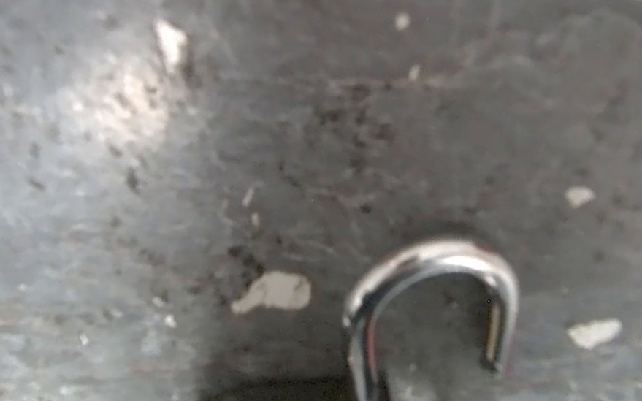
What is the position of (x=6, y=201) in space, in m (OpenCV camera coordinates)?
(-0.043, 0.000, 0.068)

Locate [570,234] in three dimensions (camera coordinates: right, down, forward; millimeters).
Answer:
(35, 4, 70)

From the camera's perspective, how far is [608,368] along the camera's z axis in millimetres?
87

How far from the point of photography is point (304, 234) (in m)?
0.07

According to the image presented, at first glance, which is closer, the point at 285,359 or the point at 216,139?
the point at 216,139

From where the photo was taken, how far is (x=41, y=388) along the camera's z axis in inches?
3.62

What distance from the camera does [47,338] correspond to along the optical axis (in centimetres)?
8.4

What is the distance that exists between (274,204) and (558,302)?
1.84 inches

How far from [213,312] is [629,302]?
65 millimetres

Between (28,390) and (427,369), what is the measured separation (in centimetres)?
7.2

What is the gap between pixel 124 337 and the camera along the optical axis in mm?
83

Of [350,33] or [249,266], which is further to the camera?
[249,266]

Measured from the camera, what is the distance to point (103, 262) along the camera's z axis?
0.07m

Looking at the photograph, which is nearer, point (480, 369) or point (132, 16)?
point (132, 16)

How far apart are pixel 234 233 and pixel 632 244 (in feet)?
0.19

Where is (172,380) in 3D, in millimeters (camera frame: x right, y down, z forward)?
(-27, 30, 90)

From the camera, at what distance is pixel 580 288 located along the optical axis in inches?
3.00

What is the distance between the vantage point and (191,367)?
8.8cm

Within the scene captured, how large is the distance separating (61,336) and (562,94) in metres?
0.08

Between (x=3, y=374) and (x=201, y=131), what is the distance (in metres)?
0.06

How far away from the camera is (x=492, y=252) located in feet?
0.23
